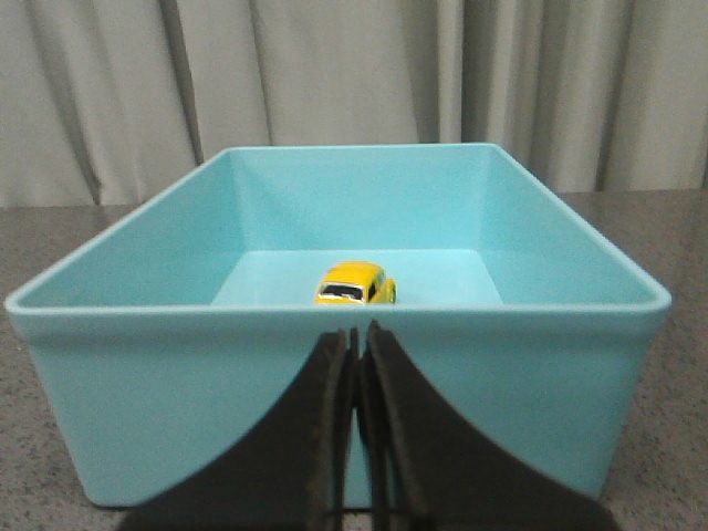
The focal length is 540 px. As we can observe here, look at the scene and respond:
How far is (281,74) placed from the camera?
65.4cm

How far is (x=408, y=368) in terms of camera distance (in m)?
0.101

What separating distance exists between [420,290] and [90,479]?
0.262m

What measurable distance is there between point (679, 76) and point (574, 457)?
1.952 feet

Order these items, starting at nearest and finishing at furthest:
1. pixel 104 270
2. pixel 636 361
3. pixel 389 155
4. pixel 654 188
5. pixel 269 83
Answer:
pixel 636 361 < pixel 104 270 < pixel 389 155 < pixel 269 83 < pixel 654 188

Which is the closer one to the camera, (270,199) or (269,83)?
(270,199)

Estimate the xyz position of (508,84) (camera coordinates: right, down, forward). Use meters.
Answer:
(0.186, -0.190, 0.662)

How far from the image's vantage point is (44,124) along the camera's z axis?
0.652 metres

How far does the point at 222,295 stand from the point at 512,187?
0.236 meters

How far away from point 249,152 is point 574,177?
0.429m

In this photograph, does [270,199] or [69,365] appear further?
[270,199]

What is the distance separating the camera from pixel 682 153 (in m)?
0.679

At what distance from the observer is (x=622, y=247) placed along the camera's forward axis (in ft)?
1.672

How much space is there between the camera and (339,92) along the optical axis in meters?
0.654

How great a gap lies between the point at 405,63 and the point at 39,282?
517 mm

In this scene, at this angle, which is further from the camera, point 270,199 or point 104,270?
point 270,199

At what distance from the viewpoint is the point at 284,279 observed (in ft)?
1.495

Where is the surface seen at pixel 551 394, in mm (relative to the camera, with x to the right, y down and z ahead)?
(72, 56, 199)

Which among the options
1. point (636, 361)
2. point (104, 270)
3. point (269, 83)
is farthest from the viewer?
point (269, 83)

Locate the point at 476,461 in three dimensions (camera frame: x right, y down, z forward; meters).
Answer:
(0.015, 0.028, 0.069)

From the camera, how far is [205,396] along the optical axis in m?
0.206

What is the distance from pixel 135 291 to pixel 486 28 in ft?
1.748

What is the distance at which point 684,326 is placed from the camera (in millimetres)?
371
